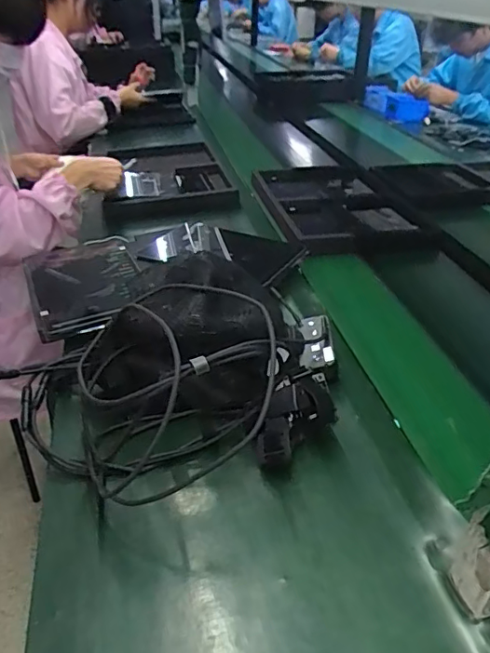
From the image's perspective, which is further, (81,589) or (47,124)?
(47,124)

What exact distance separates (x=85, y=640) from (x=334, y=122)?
214.0 cm

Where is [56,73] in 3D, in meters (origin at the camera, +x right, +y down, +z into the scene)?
(-0.620, -0.831, 1.722)

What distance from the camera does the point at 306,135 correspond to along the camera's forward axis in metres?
1.862

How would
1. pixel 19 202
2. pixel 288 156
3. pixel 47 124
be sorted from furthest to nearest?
pixel 288 156, pixel 47 124, pixel 19 202

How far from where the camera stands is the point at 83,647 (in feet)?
1.346

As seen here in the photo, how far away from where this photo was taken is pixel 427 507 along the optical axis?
507mm

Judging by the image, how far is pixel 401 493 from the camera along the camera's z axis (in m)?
0.531

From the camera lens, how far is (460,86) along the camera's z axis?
2.124 metres

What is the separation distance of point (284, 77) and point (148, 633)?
7.816 feet

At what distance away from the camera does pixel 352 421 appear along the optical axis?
1.992 ft

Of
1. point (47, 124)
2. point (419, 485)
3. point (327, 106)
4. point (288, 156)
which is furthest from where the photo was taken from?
point (327, 106)

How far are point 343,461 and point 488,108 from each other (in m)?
1.821

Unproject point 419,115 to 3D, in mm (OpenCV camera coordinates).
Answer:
(618, -747, 1855)

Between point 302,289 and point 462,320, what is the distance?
0.441 metres

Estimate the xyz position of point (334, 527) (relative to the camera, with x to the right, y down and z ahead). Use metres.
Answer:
(0.085, 0.192, 0.498)

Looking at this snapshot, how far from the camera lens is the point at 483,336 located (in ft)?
3.605

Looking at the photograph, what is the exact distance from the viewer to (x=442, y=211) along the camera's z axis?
1.203 m

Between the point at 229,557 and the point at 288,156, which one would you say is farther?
the point at 288,156

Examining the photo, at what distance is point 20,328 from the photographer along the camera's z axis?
107.4cm

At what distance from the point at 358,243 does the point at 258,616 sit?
713 millimetres

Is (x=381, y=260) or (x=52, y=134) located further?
(x=52, y=134)

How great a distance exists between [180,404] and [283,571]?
225 millimetres
